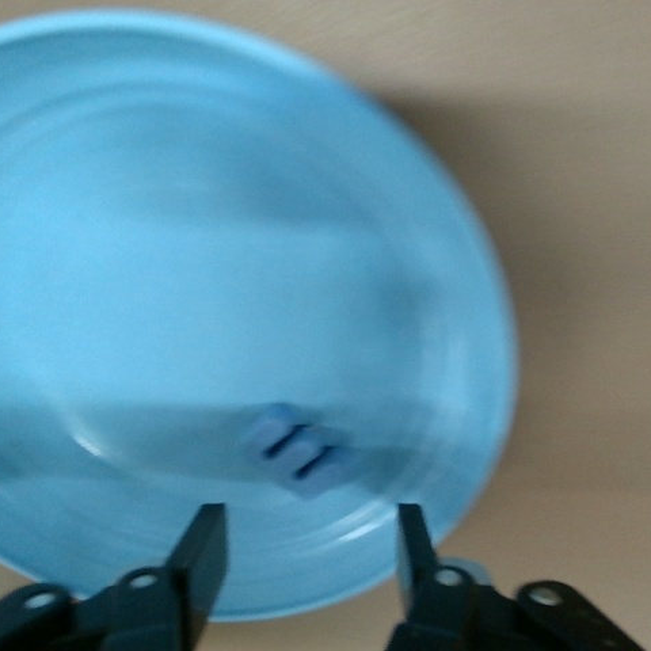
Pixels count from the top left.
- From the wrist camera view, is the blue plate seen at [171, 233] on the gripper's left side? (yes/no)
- yes
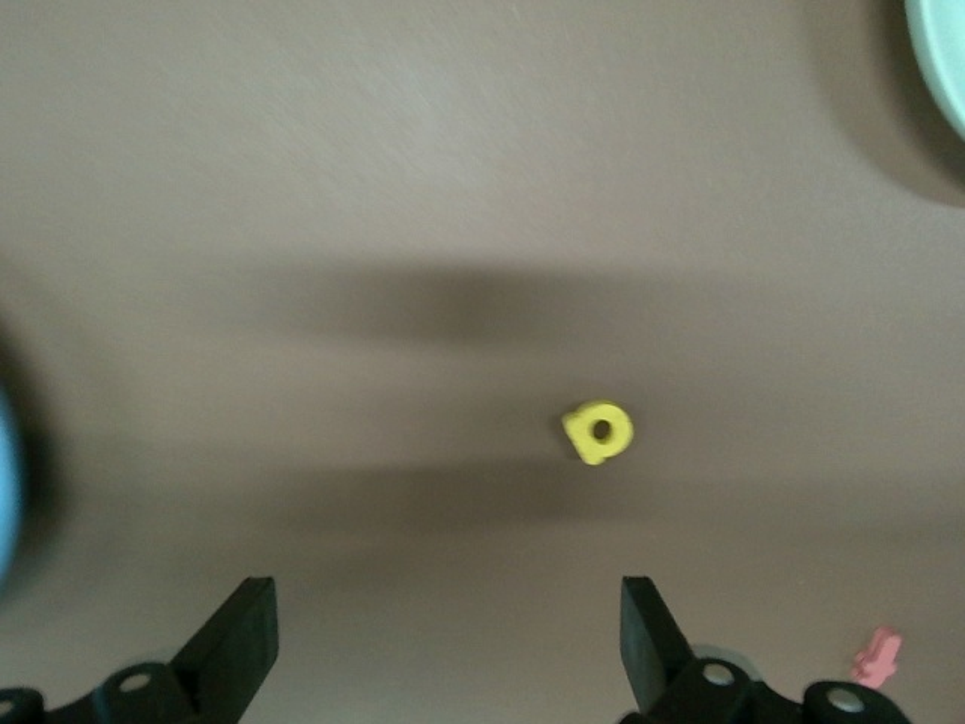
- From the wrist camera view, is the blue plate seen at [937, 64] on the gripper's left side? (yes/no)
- no
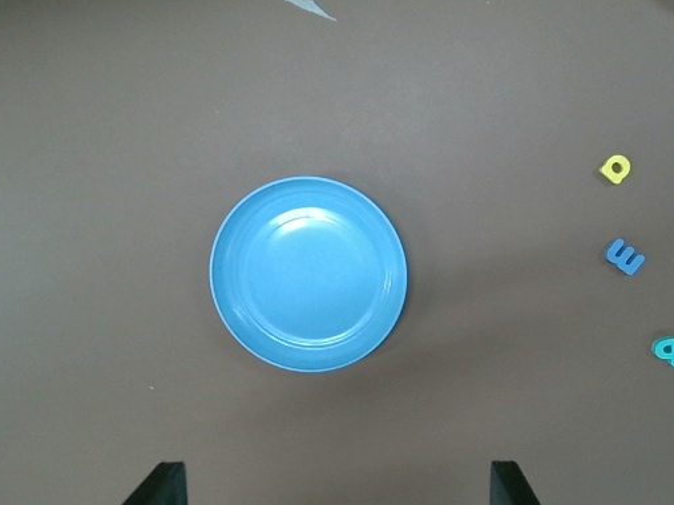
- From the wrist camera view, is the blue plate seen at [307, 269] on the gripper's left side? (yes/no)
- yes
